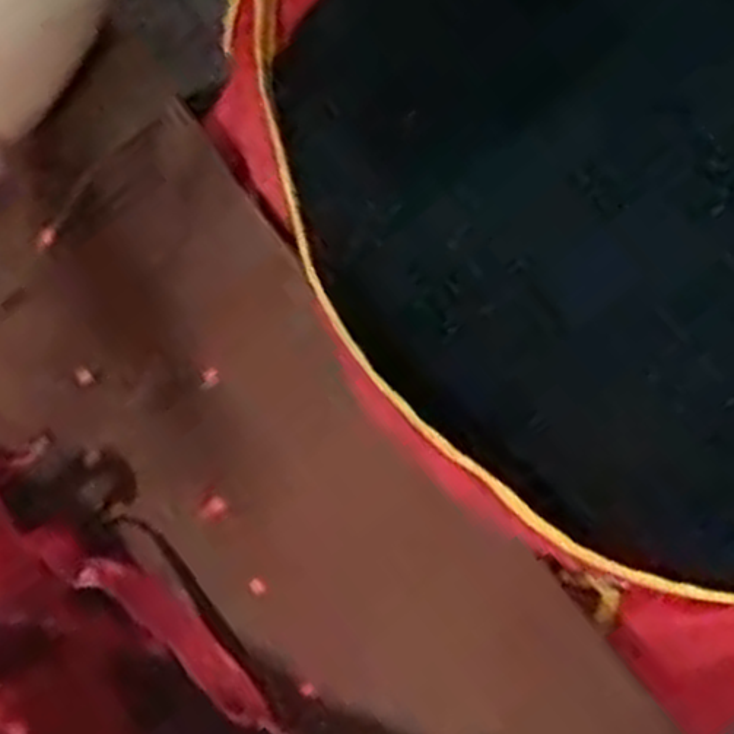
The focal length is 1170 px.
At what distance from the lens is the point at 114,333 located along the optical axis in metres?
0.40

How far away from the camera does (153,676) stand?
1.233 feet

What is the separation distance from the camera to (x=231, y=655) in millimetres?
383

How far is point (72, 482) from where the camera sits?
0.39 metres

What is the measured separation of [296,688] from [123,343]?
0.13 m

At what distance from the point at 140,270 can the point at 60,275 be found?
29 mm

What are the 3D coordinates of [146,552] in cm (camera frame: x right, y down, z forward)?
(-7.5, 6.3, 38.7)

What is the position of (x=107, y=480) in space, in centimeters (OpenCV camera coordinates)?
(-8.9, 3.9, 39.2)

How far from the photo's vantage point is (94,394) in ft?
1.30

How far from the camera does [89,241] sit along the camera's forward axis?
40.7 cm

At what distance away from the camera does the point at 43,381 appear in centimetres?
39.8

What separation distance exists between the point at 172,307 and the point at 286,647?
123mm

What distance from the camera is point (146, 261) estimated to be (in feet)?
1.34

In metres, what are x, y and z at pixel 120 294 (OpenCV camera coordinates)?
(-0.088, -0.026, 0.406)

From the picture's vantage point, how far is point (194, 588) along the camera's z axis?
1.273 ft
